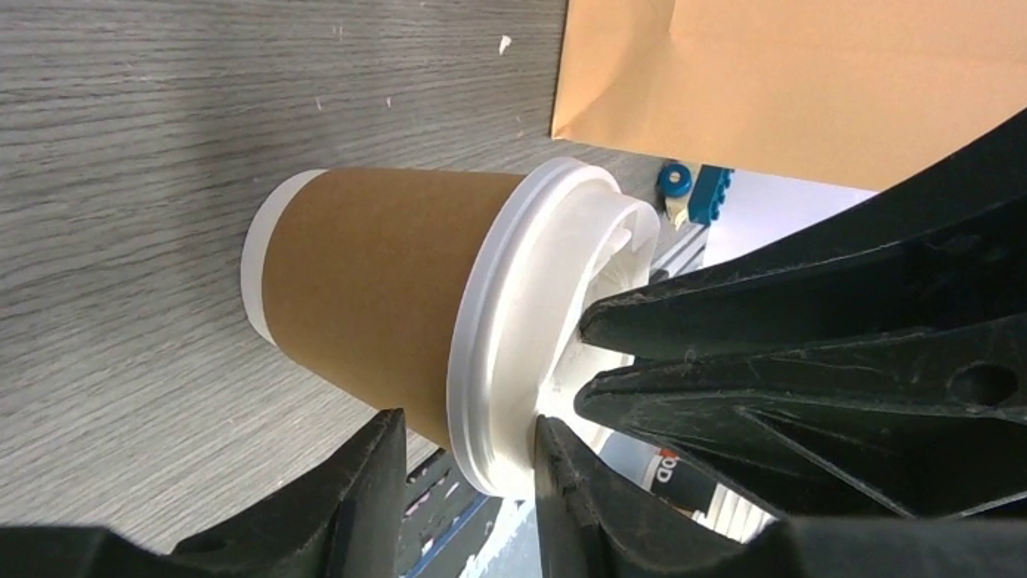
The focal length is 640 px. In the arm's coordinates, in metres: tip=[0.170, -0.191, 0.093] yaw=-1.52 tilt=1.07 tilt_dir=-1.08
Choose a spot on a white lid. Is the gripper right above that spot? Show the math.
White lid: pixel (574, 234)
Where the gripper would land: (464, 421)
Offset right in the picture ~ 0.027 m
Offset up in the picture ~ 0.040 m
Picture right, in the arm's axes = (cos(yaw), sin(yaw)) = (cos(-1.52), sin(-1.52)) = (0.051, -0.999)
Picture up, in the arm's axes = (-sin(yaw), cos(yaw)) = (0.999, 0.051)
Move = offset right * picture right + offset up * picture up = 0.027 * (0.051, -0.999) + 0.040 * (0.999, 0.051) = (0.041, -0.025) m
New position = tip + move = (0.170, -0.191) + (0.041, -0.025) = (0.211, -0.216) m
Distance to move = sqrt(0.041**2 + (-0.025)**2) = 0.048 m
Lined up (within 0.02 m)? 0.048 >= 0.02, so no
